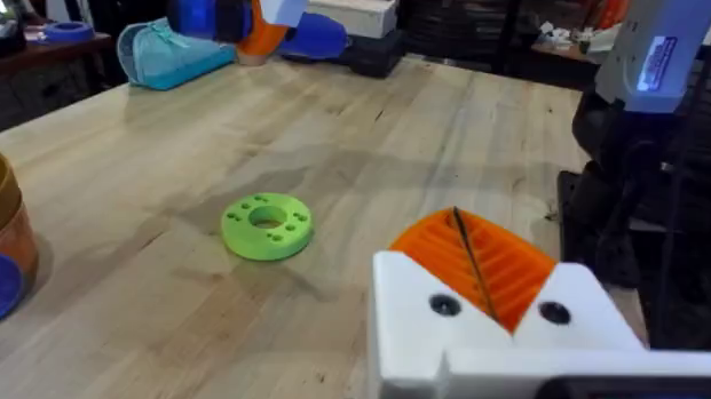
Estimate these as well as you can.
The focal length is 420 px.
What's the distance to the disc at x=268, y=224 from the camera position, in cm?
From the lens, the disc at x=268, y=224 is about 42.4 cm away.
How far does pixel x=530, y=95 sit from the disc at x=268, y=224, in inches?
A straight line from the disc at x=268, y=224 to pixel x=530, y=95 would be 24.8 in long.
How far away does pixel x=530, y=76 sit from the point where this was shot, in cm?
The estimated depth of pixel x=530, y=76 from the camera is 154.1 cm.
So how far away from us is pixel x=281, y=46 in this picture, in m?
From the lens, pixel x=281, y=46 is about 0.367 m away.
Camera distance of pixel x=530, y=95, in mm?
The depth of pixel x=530, y=95 is 820 mm.
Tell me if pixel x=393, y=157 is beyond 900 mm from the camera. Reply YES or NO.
NO.
